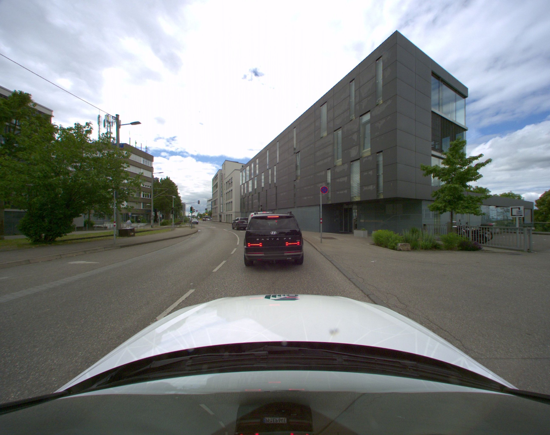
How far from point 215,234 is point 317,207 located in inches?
416

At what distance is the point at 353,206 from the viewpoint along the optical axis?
20.4 m

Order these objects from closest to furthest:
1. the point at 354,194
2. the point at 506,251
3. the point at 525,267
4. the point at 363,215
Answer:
the point at 525,267 < the point at 506,251 < the point at 354,194 < the point at 363,215

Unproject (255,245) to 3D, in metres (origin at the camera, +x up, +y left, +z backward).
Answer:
(-0.83, 0.67, -6.00)

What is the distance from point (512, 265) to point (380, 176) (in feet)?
29.2

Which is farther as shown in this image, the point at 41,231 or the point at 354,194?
the point at 354,194

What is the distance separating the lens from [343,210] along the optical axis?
21.1 m

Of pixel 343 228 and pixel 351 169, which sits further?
pixel 343 228

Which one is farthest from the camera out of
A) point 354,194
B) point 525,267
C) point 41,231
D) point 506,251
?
point 354,194

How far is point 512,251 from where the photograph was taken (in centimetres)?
925

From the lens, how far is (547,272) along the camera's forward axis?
5.52 metres

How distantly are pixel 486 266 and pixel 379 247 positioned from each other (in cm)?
402

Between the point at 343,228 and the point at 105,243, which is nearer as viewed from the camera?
the point at 105,243

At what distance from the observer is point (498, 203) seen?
22.8 metres

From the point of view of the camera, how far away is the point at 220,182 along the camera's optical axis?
72.3 meters

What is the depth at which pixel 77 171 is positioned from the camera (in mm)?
10262

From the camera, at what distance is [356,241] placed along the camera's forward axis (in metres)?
12.0

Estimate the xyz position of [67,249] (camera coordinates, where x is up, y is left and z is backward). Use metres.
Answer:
(-1.50, 9.62, -9.37)

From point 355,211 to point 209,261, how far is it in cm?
1812

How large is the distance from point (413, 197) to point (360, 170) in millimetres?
3987

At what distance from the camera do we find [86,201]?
12412mm

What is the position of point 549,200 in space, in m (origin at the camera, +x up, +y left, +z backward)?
(3.23, -56.30, -42.82)

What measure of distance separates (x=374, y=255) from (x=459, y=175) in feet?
20.4
